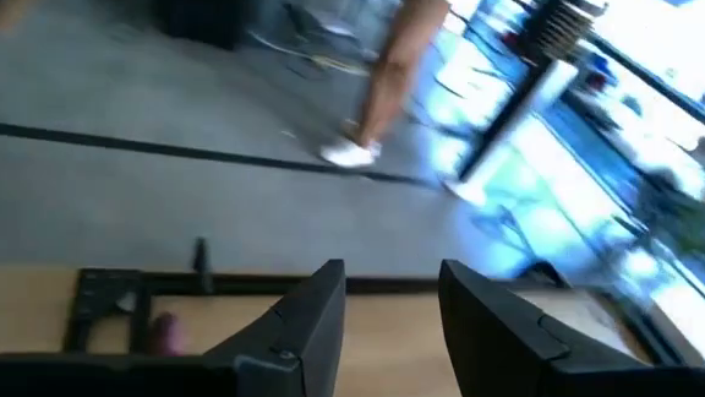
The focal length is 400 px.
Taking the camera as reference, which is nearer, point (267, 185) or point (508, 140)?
point (267, 185)

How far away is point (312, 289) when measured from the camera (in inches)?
3.23

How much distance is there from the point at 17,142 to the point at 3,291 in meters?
1.447

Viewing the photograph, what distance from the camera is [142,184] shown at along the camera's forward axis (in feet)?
5.121

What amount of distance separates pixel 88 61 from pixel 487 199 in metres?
2.350

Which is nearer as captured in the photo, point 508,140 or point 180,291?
point 180,291

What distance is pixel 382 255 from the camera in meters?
1.835

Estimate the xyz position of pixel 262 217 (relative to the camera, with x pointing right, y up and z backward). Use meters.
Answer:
(-0.386, -0.083, -1.694)

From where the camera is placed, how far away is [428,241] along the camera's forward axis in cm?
202.9

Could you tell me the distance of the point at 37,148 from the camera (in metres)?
1.472

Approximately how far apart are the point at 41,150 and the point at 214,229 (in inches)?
28.27

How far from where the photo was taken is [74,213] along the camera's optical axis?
53.57 inches

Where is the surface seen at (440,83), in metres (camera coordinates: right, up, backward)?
(0.768, 1.002, -3.512)

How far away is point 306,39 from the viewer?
3.057 m

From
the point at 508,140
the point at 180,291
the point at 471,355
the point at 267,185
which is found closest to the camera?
the point at 471,355

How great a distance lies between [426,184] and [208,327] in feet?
6.701

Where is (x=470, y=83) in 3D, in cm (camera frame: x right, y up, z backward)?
(107.8, 104.3, -365.5)

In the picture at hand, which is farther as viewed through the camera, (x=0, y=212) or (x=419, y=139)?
(x=419, y=139)

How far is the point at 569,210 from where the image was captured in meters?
2.858

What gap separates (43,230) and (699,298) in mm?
3091

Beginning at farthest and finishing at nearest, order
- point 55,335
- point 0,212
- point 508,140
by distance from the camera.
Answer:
point 508,140 > point 0,212 > point 55,335

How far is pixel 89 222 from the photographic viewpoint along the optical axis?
1.363 metres

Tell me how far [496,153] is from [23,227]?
228.7 centimetres
